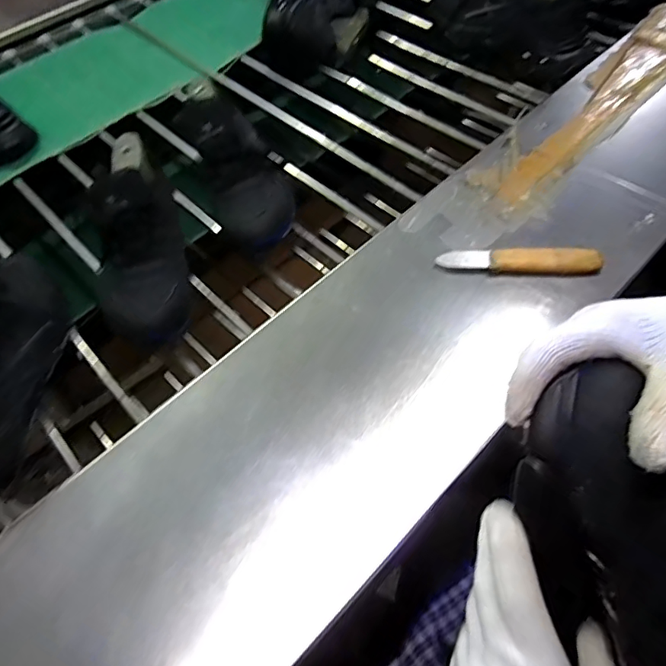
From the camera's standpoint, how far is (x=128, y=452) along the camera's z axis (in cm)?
44.9

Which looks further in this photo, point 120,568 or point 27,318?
point 27,318

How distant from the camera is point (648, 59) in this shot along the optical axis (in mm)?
721

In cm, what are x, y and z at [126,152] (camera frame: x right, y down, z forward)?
(-22.8, -20.1, 57.1)

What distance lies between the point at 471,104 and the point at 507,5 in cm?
14.2

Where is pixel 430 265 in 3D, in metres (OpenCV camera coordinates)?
(0.102, -0.070, 0.538)

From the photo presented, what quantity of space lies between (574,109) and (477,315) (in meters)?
0.366

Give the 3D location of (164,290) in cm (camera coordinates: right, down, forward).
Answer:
(-17.4, -4.4, 53.1)

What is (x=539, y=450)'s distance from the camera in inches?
12.29

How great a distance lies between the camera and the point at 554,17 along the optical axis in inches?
28.94

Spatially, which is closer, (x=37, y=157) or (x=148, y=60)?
(x=37, y=157)

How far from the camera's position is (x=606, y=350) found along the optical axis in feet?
1.009

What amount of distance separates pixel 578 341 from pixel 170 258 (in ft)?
1.315

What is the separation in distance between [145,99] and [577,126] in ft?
2.095

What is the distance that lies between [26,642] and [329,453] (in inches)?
12.42

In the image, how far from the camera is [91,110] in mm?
786

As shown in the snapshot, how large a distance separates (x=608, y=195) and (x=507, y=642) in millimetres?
501

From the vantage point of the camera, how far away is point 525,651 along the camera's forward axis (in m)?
0.291

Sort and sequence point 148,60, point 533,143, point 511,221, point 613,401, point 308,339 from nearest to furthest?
point 613,401 < point 308,339 < point 511,221 < point 533,143 < point 148,60

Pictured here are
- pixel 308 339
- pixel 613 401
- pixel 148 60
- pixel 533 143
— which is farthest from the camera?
pixel 148 60

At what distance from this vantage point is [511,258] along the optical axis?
0.521 m

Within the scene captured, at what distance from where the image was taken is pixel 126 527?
422 mm

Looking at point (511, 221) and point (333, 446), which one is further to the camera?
point (511, 221)
